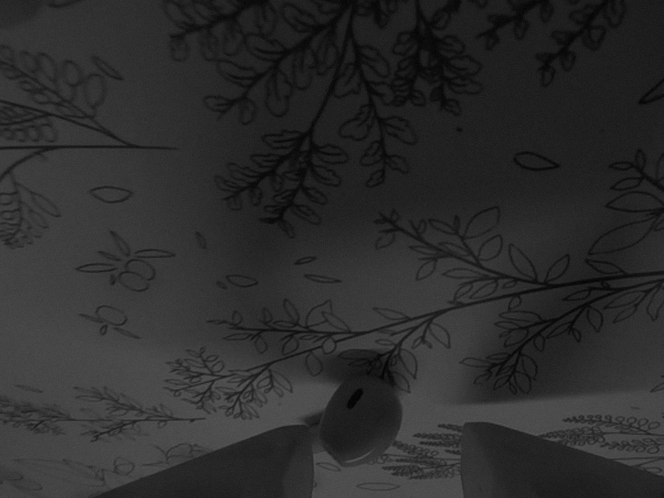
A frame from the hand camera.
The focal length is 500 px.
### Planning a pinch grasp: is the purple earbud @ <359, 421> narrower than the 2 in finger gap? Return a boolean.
True

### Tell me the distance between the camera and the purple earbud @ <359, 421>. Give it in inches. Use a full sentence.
The distance from the camera to the purple earbud @ <359, 421> is 3.5 in.

